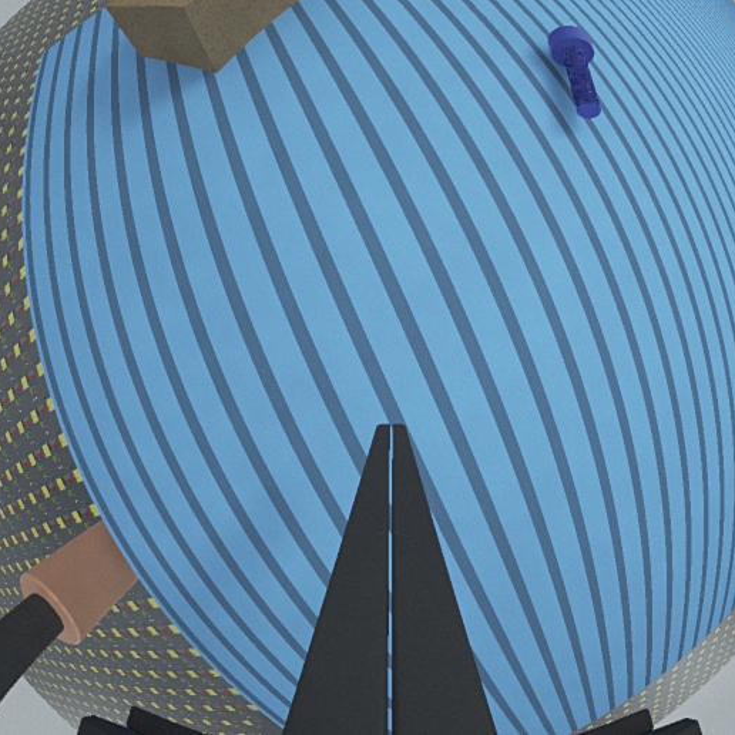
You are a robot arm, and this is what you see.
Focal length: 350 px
Operator check: the bolt left or right of TCP?
Right

Relative to the gripper's current aim, how far over and up or down is the box near (211, 16)?
4.8 inches to the left / 9.0 inches up

Is the spot at pixel (148, 530) inside 20 inches of the manipulator's finger tips? Reply YES or NO.
YES

How far is the box near (211, 16) beyond where the jaws currently end, along the gripper axis?
4.4 inches

wrist cam: the bolt above or below the jaws' center line, how far
8.6 inches up

